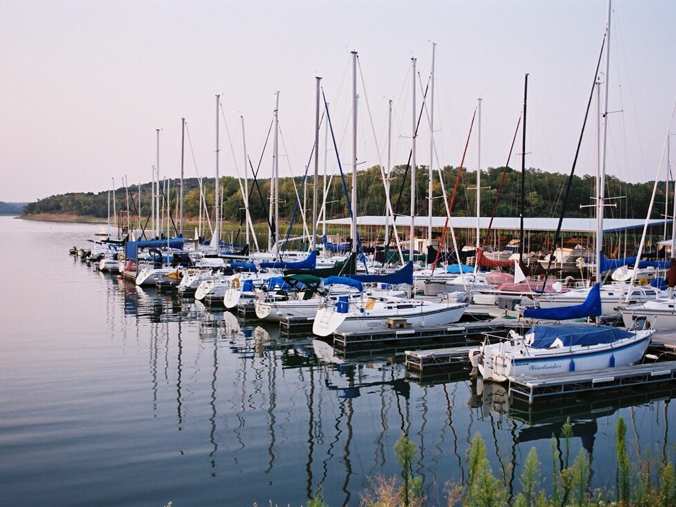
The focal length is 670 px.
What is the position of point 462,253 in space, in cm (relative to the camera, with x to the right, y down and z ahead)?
(848, 3, 4604)

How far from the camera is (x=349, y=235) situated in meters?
72.0

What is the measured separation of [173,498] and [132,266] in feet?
136

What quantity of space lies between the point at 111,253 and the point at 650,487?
194 feet

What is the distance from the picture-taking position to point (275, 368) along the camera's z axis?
71.0 feet

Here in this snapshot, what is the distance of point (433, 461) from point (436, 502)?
210cm

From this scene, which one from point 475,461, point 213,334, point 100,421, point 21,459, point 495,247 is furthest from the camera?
point 495,247

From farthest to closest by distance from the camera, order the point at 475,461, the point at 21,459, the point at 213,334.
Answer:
1. the point at 213,334
2. the point at 21,459
3. the point at 475,461

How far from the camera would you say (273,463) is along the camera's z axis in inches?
522

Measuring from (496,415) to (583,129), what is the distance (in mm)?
17367

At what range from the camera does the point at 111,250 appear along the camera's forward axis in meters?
65.3

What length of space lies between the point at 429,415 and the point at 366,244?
45390mm

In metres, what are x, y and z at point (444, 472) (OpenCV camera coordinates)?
(2.05, 4.22, 12.95)

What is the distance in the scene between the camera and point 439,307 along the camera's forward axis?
27194 millimetres

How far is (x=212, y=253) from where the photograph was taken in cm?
4761

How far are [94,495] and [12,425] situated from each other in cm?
497

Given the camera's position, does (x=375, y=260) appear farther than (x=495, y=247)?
No

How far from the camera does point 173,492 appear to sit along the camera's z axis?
38.5 feet

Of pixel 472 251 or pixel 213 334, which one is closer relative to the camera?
pixel 213 334

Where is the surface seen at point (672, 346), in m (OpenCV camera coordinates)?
(11.21, 3.10, 22.55)

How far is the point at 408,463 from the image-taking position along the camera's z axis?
8.29 m

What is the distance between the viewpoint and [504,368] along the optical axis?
18726 millimetres

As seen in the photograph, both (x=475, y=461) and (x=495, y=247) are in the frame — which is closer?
(x=475, y=461)
